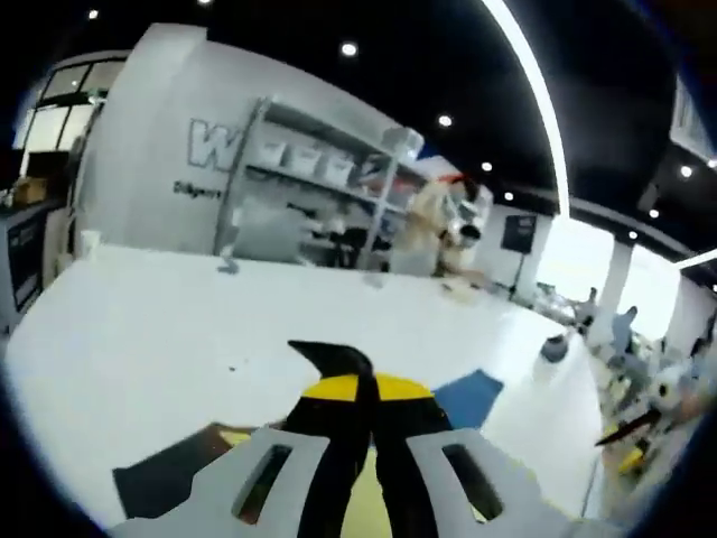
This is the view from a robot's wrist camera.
Along the camera's viewing axis, point <548, 332> is 1052 mm out.
Between point <261, 124> and point <347, 314>, the distance is 2343 mm.
Point <393, 160> lies at roughly 2470 mm from the camera.
